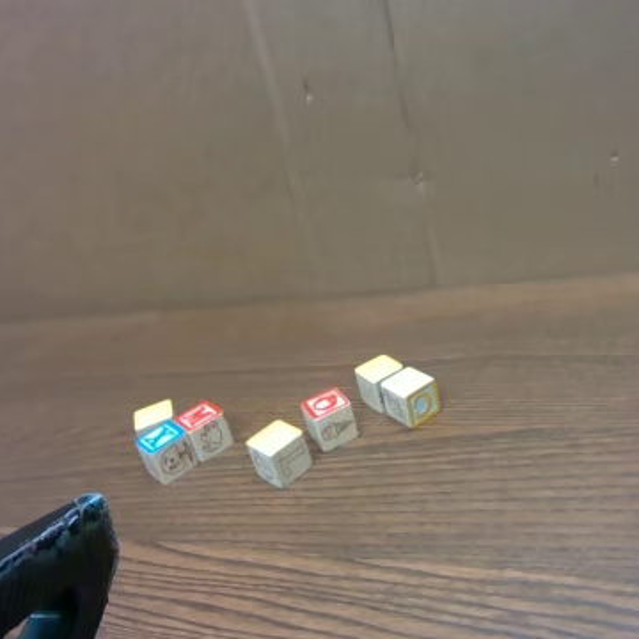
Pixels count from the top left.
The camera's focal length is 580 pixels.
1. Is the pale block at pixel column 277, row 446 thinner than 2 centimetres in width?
No.
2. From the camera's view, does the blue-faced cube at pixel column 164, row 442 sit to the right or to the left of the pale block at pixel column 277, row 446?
Left.
